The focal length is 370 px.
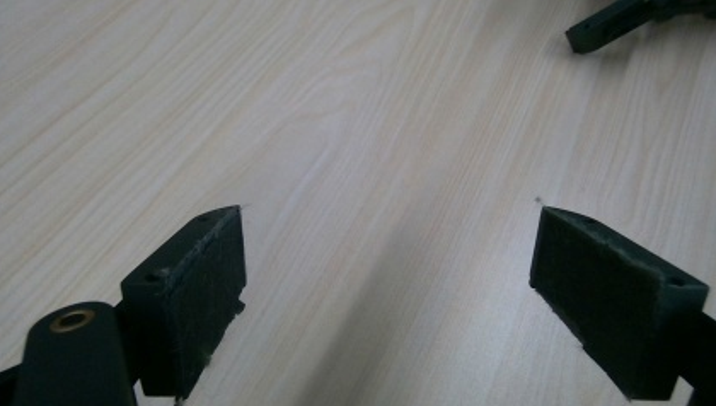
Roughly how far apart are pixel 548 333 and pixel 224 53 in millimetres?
239

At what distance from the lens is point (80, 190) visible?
18.8 centimetres

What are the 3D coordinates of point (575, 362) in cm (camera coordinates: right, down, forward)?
(9.7, 7.1, 16.4)

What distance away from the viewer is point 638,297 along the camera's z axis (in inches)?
2.63

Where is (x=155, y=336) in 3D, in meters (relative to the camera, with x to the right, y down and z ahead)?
(-0.036, 0.024, 0.065)

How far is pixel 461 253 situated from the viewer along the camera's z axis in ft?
0.602

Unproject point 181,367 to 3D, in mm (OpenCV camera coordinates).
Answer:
(-32, 30, 68)

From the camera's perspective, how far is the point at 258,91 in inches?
8.69

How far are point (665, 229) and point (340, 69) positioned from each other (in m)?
0.203

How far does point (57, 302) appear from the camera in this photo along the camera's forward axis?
0.541 ft

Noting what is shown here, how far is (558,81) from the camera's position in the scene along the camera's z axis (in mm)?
235

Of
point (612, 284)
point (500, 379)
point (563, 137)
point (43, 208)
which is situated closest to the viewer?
point (612, 284)

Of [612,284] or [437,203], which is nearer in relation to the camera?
[612,284]

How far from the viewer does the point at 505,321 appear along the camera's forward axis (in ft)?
0.559

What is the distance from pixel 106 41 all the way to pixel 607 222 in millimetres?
314

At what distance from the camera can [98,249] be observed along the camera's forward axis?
176mm

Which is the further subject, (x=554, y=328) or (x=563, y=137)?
(x=563, y=137)

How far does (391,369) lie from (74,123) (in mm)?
214

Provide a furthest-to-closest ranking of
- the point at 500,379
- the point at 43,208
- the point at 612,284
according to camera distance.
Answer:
the point at 43,208
the point at 500,379
the point at 612,284

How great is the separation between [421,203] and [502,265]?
5.0 cm

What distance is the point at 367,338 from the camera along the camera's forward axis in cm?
16.5

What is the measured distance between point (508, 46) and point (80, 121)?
0.267 m

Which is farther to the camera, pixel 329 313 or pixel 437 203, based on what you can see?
pixel 437 203
